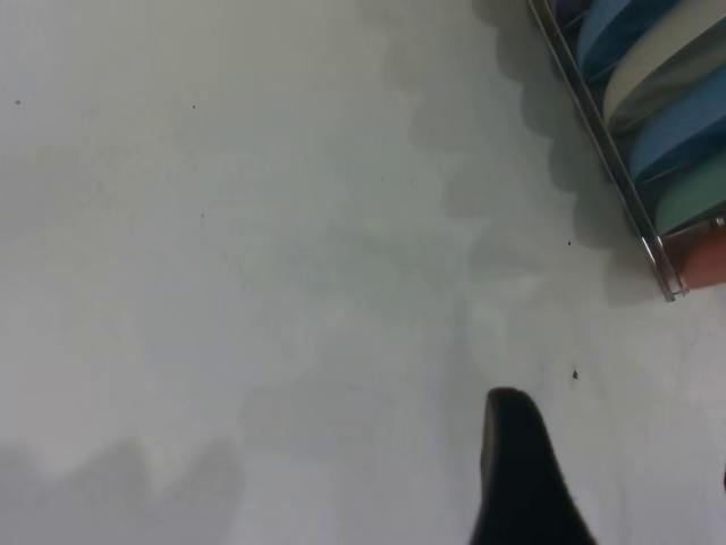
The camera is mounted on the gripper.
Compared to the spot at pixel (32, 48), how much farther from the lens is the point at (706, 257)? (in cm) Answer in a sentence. Depth difference is 14.1 centimetres.
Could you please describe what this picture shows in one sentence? A pale, lightly speckled surface is seen from above, with a metal rack holding several colourful dish-like items at the upper right and a dark gripper finger at the bottom edge.
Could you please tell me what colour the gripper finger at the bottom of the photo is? The gripper finger is black.
